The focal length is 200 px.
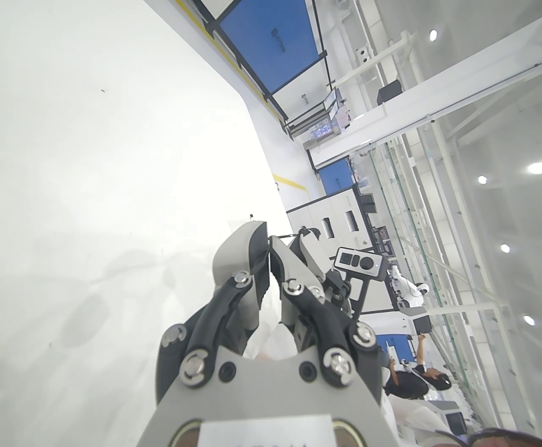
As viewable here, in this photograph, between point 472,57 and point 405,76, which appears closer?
point 472,57

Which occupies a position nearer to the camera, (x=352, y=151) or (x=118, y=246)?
(x=118, y=246)

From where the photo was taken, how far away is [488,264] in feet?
11.101

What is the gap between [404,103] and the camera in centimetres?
302.6

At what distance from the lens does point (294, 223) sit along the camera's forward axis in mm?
1186

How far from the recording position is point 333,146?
3.875m

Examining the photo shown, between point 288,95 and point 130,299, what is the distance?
3485mm

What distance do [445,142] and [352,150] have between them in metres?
1.642

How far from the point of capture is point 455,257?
12.733ft

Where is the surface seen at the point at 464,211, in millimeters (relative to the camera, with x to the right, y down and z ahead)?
(3596, -468, 3437)

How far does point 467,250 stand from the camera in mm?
3617

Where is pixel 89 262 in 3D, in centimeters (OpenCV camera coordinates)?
(-13.8, 2.0, 14.7)

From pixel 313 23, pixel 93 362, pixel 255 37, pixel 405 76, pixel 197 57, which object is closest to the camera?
pixel 93 362

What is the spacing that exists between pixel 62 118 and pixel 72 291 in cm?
14.6

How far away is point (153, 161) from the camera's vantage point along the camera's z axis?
0.227 metres

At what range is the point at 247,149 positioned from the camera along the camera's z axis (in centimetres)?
47.2

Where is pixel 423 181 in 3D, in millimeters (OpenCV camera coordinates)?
(3286, -1163, 4009)

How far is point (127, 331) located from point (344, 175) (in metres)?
4.950

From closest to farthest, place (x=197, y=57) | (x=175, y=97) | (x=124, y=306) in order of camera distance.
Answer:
(x=124, y=306), (x=175, y=97), (x=197, y=57)

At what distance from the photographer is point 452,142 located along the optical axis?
11.344ft

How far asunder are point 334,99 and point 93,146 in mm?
3588

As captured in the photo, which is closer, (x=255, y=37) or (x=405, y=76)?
(x=255, y=37)

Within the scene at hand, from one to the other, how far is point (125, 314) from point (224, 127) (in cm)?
39.1
